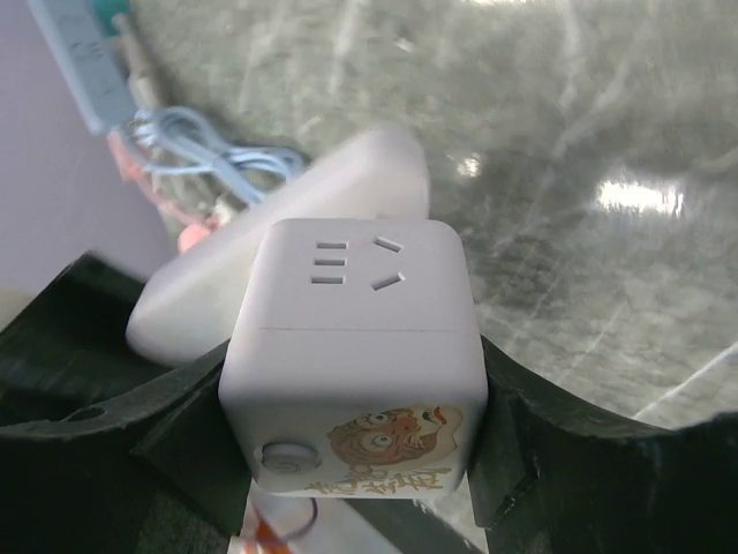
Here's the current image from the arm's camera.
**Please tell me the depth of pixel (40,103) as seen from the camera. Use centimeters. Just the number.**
57.1

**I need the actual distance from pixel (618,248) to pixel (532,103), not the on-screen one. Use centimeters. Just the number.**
7.8

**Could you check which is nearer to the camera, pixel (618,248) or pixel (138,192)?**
pixel (618,248)

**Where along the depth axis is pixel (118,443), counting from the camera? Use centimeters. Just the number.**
6.4

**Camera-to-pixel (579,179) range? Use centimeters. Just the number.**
20.7

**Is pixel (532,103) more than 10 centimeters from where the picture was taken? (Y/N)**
Y

